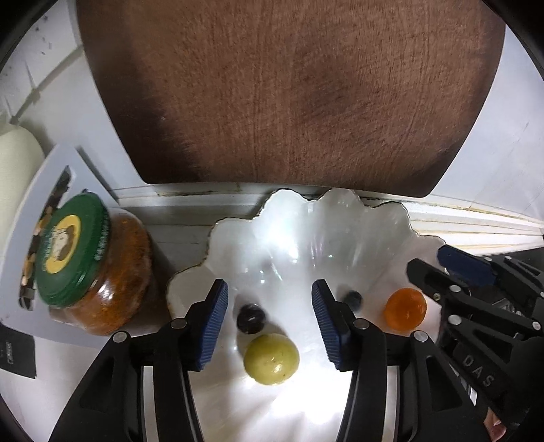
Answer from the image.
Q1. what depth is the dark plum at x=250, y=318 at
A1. ~17 cm

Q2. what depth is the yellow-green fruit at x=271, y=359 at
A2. ~13 cm

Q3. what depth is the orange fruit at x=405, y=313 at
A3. ~15 cm

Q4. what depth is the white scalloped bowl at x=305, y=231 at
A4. ~21 cm

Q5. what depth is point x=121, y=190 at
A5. ~22 cm

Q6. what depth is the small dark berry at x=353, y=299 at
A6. ~19 cm

